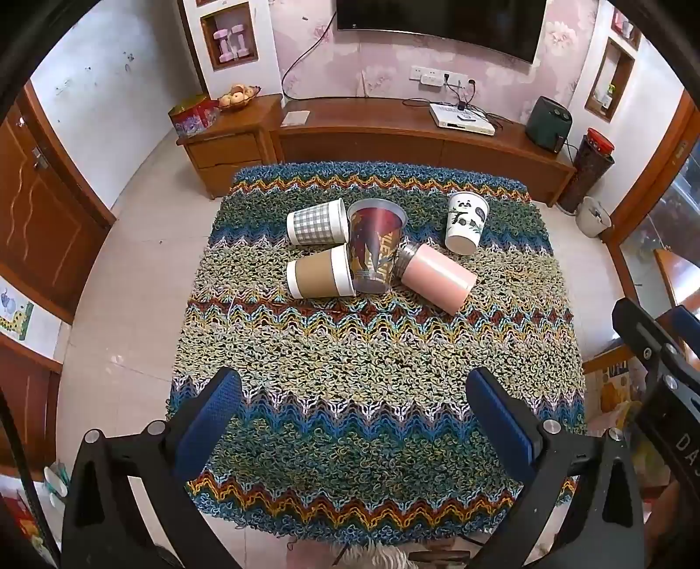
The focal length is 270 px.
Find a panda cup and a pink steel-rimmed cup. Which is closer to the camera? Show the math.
Panda cup: at (466, 223), depth ≈ 36.9 cm
Pink steel-rimmed cup: at (435, 277), depth ≈ 33.1 cm
Compare the depths: 33.1 < 36.9
Closer to the camera: pink steel-rimmed cup
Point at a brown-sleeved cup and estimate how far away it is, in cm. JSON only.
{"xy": [319, 272], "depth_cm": 33.6}
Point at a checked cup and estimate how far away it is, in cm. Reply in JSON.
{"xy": [315, 223], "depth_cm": 37.7}
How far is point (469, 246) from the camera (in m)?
0.38
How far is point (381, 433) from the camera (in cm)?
30.1
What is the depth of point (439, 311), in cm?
36.6
